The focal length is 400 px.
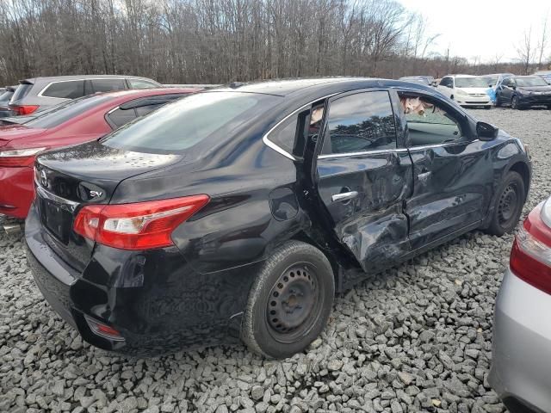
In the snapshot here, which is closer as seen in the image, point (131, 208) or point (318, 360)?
point (131, 208)

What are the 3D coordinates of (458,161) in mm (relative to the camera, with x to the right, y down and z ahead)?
(1471, -363, 3203)

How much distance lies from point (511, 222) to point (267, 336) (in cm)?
314

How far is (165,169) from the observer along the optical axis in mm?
1916

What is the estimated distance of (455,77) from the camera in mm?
20125

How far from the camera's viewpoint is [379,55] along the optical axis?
125 feet

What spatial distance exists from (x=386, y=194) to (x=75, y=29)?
98.4ft

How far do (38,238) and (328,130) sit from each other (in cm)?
184

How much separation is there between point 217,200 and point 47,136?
112 inches

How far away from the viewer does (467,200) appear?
133 inches

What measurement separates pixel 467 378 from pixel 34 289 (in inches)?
124

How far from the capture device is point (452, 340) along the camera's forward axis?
253 cm

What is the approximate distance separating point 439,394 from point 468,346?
51 cm

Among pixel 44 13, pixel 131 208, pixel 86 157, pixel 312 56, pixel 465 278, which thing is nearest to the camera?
pixel 131 208

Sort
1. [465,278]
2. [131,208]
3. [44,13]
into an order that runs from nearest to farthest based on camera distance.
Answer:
[131,208] → [465,278] → [44,13]

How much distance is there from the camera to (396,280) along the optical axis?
3.22 metres

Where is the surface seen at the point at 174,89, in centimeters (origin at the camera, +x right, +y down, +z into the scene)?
(-129, -150, 509)

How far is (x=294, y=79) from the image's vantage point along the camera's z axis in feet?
9.63

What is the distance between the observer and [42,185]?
223 cm

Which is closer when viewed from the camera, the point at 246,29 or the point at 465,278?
the point at 465,278

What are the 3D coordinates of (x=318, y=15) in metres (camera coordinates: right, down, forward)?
(3.47, -15.22, 31.80)

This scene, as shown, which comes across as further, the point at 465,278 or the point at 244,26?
the point at 244,26

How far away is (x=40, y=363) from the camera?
2369 millimetres
